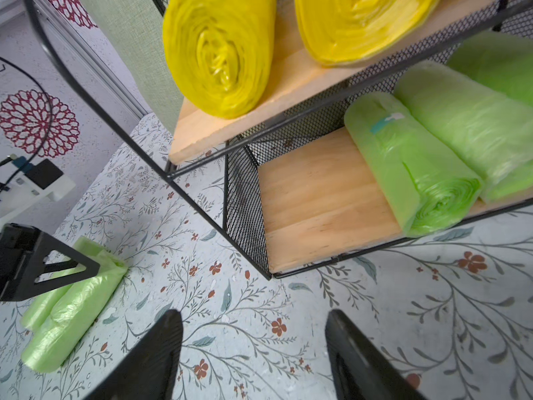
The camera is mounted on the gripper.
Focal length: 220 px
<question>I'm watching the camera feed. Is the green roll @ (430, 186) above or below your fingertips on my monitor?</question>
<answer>Above.</answer>
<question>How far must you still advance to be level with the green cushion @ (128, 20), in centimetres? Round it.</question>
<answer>29 centimetres.</answer>
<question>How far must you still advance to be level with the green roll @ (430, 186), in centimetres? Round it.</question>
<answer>8 centimetres.</answer>
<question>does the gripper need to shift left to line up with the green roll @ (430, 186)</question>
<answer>No.</answer>
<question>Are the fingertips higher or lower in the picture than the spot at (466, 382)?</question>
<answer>Higher.</answer>
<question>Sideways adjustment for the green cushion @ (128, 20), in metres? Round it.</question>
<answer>Left 0.16 metres.</answer>
